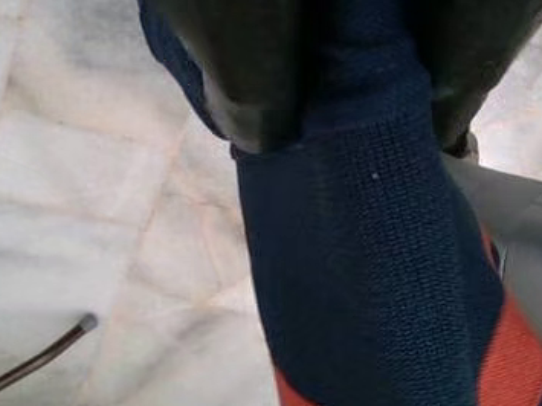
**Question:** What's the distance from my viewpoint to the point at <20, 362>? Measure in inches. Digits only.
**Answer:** 40.6

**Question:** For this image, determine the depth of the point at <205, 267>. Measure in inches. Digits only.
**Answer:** 39.7

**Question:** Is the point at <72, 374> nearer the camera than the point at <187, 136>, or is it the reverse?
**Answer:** point at <187, 136>

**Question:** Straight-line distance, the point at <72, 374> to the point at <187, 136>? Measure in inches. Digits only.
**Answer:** 19.4

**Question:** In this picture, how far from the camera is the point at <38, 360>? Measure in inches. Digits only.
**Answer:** 37.4

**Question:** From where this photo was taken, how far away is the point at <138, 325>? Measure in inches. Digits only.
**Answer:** 40.9

